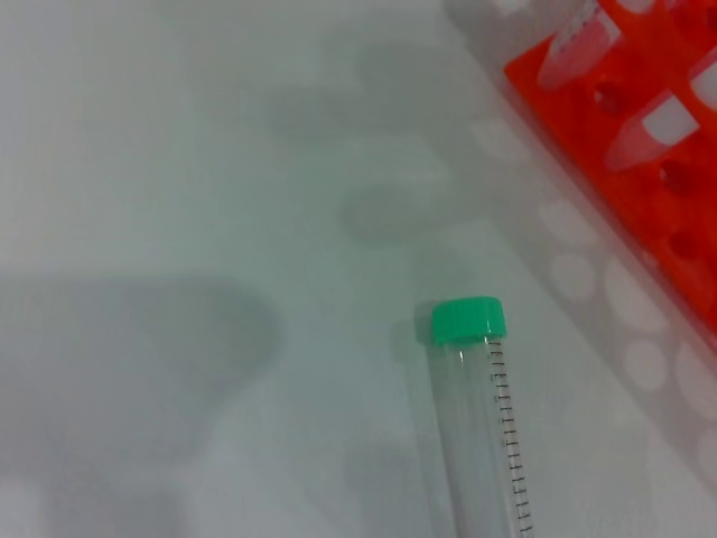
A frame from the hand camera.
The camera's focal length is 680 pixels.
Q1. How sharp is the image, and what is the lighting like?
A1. The image is slightly soft and grainy, with dim lighting and soft shadows across the surface.

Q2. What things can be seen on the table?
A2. A green-capped clear tube, a red rack, small tubes

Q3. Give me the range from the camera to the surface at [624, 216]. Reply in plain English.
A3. Around 0.222 metres.

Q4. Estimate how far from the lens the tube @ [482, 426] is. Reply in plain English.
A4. Maybe 0.191 metres.

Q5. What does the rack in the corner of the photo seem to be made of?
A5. Plastic

